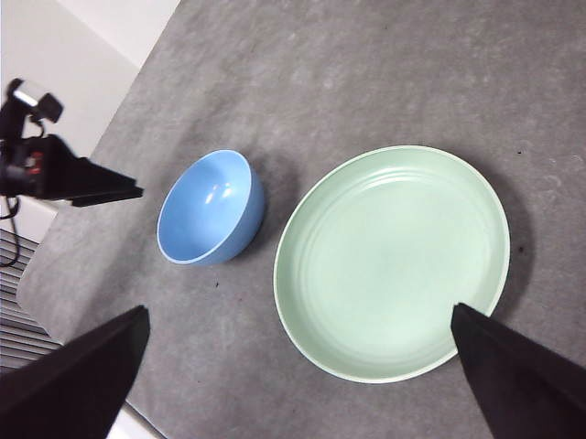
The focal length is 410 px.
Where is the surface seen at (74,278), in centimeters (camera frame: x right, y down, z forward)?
(-34.1, 9.1, 62.7)

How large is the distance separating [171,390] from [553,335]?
34.7cm

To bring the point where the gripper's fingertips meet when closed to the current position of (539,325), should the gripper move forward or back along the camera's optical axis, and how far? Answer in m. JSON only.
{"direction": "forward", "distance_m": 0.147}

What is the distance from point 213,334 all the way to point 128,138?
1.506 feet

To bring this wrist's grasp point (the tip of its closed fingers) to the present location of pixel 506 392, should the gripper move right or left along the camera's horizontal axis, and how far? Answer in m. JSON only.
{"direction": "right", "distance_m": 0.046}

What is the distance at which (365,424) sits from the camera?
0.30 metres

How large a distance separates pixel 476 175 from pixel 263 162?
262mm

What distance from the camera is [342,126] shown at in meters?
0.45

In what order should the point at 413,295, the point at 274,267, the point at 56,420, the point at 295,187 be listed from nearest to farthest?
the point at 56,420 → the point at 413,295 → the point at 274,267 → the point at 295,187

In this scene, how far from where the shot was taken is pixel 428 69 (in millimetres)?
414

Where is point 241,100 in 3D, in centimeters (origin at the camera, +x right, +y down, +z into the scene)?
(-8.4, -16.8, 58.5)

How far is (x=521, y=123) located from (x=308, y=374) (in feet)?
0.89

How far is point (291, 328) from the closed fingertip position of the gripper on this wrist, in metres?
0.23

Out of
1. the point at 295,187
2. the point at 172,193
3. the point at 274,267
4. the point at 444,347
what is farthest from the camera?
the point at 172,193

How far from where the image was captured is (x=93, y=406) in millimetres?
96

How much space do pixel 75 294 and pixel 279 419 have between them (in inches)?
16.12

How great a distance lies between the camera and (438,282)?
0.32 m

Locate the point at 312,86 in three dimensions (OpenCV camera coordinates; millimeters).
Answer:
(15, -162, 508)

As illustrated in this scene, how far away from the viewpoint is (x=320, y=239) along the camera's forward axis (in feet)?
1.27

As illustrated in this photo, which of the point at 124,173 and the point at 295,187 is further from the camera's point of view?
the point at 124,173

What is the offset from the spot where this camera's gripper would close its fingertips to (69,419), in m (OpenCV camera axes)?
(-0.050, 0.013, -0.036)

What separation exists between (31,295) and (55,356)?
2.334 feet

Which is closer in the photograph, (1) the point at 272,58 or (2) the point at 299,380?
(2) the point at 299,380

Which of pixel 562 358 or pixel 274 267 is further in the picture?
pixel 274 267

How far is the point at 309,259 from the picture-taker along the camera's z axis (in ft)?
1.26

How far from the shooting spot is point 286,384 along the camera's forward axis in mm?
354

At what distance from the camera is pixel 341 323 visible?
1.125 ft
